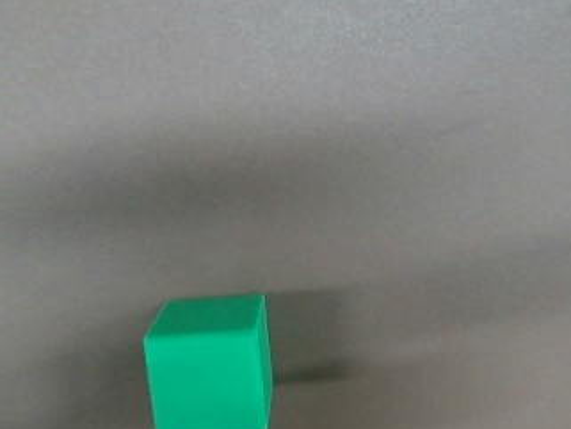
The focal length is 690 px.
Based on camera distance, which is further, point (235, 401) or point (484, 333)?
point (484, 333)

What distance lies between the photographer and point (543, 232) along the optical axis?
22.8 cm

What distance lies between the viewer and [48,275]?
23.9cm

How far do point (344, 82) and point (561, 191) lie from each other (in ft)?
0.266

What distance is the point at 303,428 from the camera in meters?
0.247

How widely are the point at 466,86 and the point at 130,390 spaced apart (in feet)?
0.511

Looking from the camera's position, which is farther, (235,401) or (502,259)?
(502,259)

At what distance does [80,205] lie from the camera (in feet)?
0.766

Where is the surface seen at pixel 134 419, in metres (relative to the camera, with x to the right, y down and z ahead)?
(-0.054, 0.073, 0.249)

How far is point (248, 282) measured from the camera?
0.776 feet

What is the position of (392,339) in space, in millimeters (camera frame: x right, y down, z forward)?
(37, 43, 238)

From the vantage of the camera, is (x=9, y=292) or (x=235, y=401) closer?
(x=235, y=401)

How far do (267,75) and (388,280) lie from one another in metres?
0.079

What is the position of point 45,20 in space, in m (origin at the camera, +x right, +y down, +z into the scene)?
(-0.075, -0.061, 0.221)

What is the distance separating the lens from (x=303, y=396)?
24.4 centimetres

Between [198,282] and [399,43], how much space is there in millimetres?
104

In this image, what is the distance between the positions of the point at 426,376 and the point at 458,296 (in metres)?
0.031

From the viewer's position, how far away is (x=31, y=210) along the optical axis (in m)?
0.235

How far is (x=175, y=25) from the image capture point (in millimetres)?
220

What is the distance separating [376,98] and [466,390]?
0.354ft

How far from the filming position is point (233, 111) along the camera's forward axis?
0.736 feet
